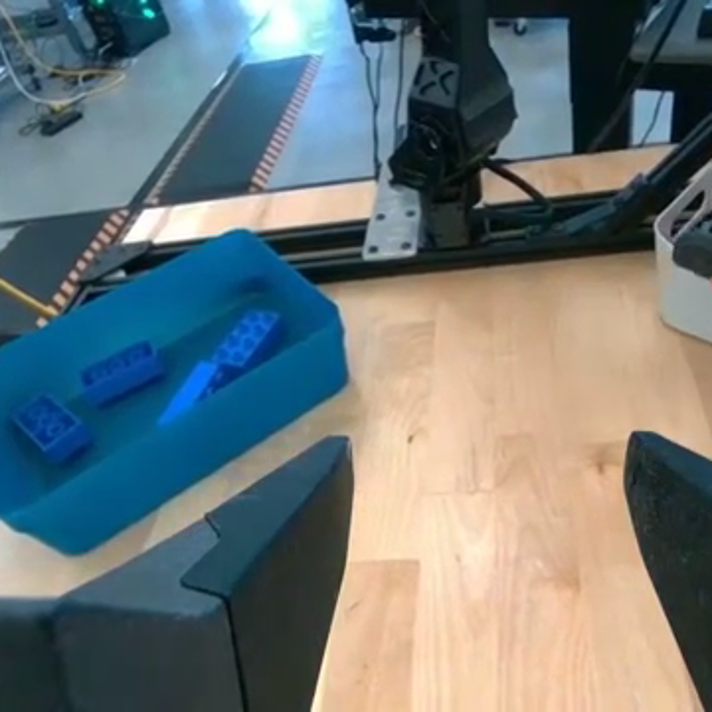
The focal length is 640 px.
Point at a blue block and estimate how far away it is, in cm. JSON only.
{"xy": [115, 376], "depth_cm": 51.4}
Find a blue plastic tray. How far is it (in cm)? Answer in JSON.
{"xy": [72, 503], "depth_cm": 39.4}
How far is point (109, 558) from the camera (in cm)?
42.1
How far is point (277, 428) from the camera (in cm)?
47.5
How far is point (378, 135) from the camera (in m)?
2.754
